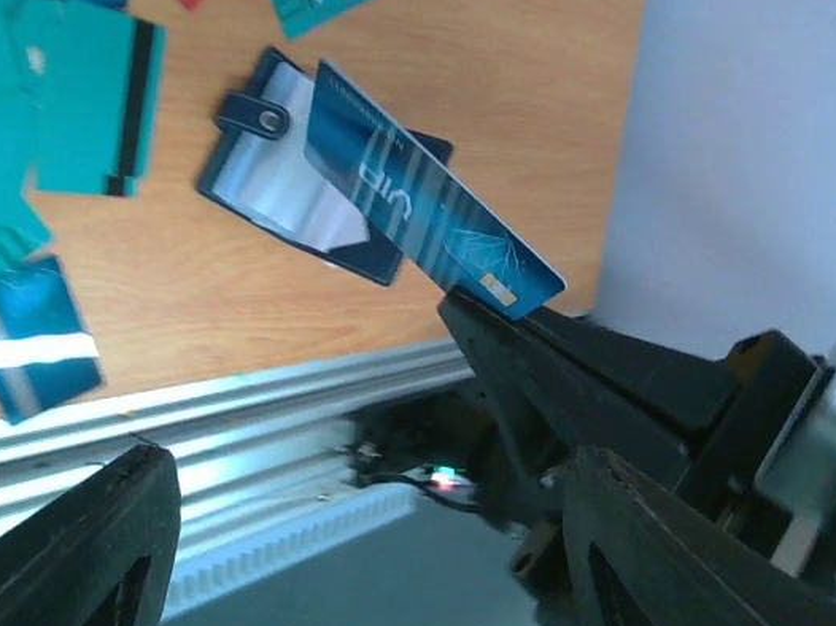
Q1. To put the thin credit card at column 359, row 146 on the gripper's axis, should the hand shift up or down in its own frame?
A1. up

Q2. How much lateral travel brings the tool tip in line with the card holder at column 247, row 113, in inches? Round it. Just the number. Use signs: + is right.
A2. -3

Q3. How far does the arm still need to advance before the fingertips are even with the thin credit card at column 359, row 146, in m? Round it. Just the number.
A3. 0.10

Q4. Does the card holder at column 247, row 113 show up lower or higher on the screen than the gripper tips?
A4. higher

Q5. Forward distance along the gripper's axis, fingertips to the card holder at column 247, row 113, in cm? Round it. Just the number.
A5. 29

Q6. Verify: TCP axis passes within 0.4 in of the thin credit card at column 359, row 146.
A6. no

